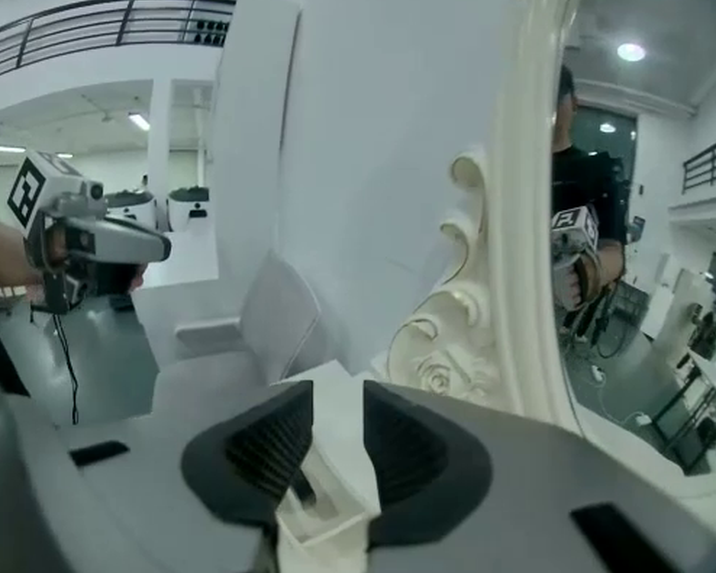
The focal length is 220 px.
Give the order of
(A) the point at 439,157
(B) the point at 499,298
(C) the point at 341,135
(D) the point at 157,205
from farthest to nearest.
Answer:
(D) the point at 157,205 > (C) the point at 341,135 > (A) the point at 439,157 > (B) the point at 499,298

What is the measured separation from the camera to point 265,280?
2.387ft

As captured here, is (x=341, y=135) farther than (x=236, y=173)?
No

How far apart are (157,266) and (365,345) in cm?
98.2

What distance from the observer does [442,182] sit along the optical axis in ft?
0.917

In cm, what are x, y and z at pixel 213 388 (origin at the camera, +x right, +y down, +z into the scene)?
(-52.2, 38.3, 67.0)

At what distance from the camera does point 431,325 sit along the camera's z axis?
9.83 inches

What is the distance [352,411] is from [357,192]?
399mm

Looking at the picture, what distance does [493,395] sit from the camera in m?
0.198

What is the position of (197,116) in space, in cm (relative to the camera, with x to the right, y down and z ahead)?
(-249.4, -270.0, 236.9)

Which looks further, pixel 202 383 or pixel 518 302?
pixel 202 383

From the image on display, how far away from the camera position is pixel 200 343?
0.781 metres

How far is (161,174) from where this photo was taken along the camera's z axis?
1528 millimetres

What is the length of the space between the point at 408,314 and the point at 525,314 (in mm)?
219

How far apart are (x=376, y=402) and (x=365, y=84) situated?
0.521m

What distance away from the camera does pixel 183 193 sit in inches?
58.68

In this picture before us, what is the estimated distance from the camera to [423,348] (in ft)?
0.867

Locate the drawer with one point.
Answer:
[319,506]
